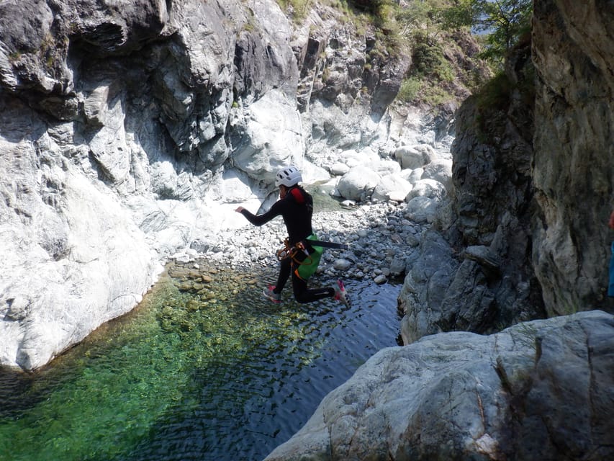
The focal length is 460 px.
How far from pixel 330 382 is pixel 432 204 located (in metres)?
15.7

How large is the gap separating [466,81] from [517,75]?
38792 mm

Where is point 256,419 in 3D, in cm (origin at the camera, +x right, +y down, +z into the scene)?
(-100, 373, 903)

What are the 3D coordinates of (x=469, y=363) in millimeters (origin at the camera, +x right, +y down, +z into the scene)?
(1491, 1217, 4188)

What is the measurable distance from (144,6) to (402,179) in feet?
62.6

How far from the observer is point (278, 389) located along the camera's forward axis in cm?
996

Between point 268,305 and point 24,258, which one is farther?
point 268,305

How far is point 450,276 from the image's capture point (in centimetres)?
1129

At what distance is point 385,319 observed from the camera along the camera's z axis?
13.7 meters

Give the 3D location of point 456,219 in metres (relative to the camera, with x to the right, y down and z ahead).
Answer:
(4.12, -0.31, 12.59)

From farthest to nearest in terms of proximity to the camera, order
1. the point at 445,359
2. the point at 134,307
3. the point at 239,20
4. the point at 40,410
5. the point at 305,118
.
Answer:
the point at 305,118 > the point at 239,20 > the point at 134,307 > the point at 40,410 > the point at 445,359

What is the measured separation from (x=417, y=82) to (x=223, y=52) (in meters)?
29.3

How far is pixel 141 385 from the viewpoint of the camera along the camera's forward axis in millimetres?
9812

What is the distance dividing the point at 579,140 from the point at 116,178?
1245 centimetres

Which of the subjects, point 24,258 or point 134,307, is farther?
point 134,307

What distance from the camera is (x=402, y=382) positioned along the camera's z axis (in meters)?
4.95

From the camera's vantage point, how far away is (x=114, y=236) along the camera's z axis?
1324cm

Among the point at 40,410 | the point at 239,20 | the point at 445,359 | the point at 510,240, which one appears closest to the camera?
the point at 445,359

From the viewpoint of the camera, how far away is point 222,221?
1972cm

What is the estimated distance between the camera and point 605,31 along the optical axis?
209 inches

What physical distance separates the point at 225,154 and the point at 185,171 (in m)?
2.28

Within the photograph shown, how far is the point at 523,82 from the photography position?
11.1m

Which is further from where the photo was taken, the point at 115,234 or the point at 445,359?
the point at 115,234
